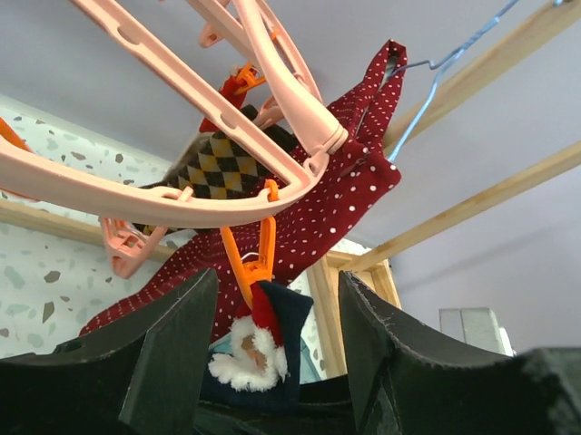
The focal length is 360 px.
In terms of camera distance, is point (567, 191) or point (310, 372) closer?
point (310, 372)

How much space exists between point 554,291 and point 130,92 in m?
0.878

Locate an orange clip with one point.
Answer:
(250, 266)

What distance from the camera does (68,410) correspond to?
2.09 inches

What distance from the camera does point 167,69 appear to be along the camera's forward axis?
0.551 feet

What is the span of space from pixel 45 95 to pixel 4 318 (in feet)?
1.099

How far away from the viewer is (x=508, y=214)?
831 millimetres

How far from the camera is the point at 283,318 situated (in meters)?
0.192

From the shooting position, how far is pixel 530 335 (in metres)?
0.730

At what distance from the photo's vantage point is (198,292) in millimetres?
118

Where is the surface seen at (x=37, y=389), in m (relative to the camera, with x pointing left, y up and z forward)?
(0.034, -0.022, 0.046)

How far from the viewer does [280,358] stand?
0.191m

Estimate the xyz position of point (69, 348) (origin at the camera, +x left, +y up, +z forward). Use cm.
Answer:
(4.6, -2.6, 7.1)

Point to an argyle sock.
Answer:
(218, 168)

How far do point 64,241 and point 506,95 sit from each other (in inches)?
28.83

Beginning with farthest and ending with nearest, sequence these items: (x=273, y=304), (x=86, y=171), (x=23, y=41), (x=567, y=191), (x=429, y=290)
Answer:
(x=429, y=290) → (x=567, y=191) → (x=86, y=171) → (x=23, y=41) → (x=273, y=304)

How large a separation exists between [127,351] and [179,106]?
56.9cm

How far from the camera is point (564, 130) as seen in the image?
68.1cm

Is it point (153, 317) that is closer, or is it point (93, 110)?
point (153, 317)
